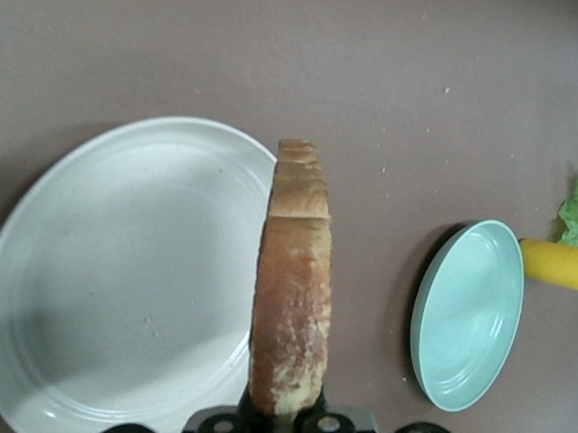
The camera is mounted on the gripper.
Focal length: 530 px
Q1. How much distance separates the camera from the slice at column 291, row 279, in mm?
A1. 115 millimeters.

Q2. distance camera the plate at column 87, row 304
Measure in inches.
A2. 11.2 inches.

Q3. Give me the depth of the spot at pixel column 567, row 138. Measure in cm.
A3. 69.5 centimeters.

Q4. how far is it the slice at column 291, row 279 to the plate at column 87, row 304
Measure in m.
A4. 0.201 meters.

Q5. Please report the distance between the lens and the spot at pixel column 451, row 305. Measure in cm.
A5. 54.0 centimeters.

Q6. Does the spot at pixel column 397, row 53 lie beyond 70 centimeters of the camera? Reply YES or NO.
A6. NO.

